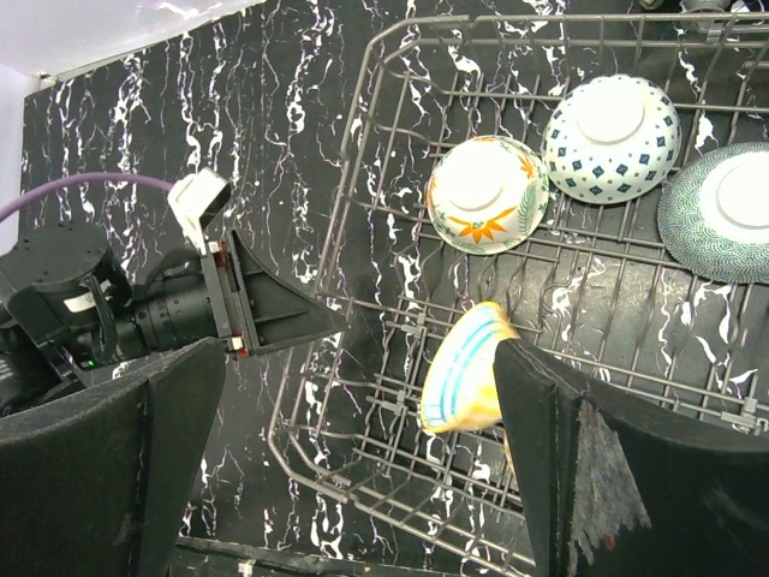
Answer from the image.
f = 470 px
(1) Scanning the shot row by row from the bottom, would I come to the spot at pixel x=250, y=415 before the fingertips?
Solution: yes
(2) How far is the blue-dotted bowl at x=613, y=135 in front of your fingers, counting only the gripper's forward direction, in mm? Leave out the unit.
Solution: 256
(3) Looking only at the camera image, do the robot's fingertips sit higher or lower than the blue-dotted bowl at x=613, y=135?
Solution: lower
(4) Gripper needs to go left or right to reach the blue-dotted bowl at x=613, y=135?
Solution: right
